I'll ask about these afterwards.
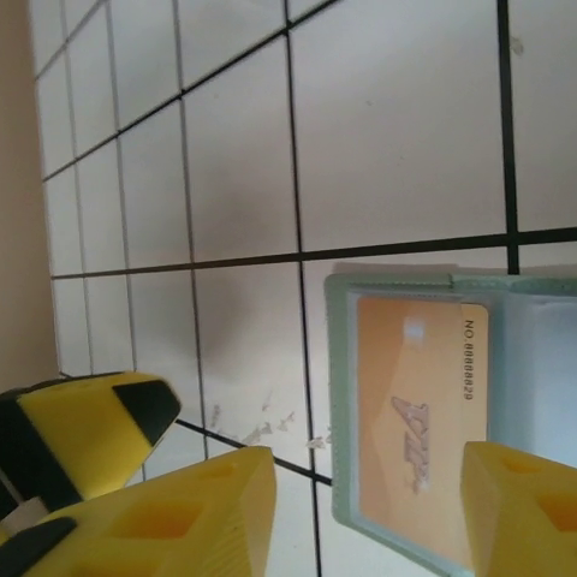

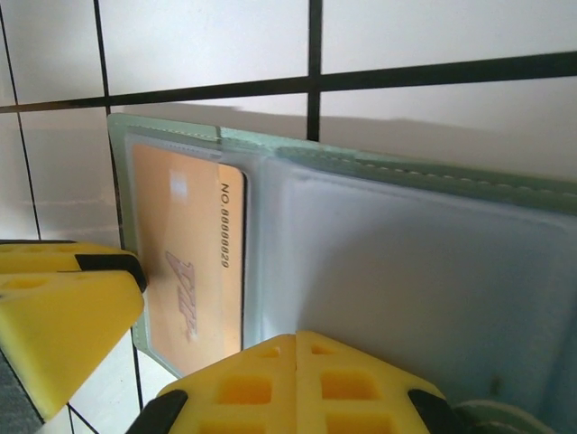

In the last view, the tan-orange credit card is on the left.
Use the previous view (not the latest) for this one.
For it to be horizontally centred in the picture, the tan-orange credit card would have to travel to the left.
